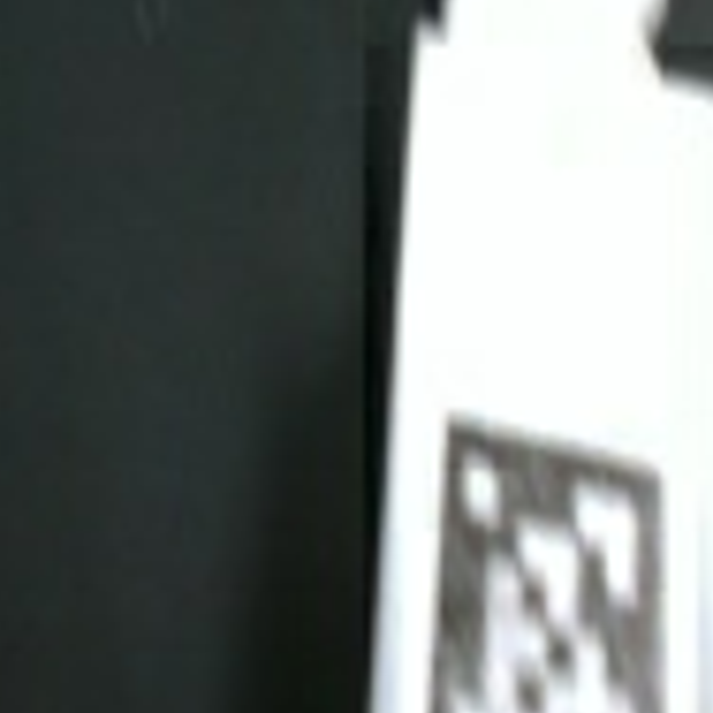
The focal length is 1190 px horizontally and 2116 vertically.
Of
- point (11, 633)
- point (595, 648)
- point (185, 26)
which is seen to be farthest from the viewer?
point (185, 26)

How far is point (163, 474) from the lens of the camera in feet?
0.440

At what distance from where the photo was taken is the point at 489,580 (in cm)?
9.9

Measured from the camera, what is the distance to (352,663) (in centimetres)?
13.0

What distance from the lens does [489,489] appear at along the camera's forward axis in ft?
0.331

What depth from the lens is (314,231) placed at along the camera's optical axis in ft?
0.469

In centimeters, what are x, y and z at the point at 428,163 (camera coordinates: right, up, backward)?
(0.7, 1.0, -11.0)

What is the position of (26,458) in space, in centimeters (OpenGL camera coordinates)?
(-3.7, -0.7, -13.4)

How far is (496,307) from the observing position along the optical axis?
0.347 ft

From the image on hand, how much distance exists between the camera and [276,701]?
0.128 m

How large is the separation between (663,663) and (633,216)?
0.077 ft

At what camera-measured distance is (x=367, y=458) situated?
13.6cm

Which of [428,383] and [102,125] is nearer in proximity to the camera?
[428,383]

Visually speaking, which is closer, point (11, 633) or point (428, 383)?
point (428, 383)

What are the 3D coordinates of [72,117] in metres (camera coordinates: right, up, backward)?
(-0.035, 0.016, -0.146)

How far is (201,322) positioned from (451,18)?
0.037 meters

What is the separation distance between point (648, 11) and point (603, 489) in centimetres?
3.4

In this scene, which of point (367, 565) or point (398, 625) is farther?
point (367, 565)

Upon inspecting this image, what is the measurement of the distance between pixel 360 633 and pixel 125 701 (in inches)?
1.01

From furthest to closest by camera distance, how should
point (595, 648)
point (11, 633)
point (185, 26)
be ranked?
1. point (185, 26)
2. point (11, 633)
3. point (595, 648)

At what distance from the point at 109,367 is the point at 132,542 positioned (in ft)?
0.041

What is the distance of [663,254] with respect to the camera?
0.107m
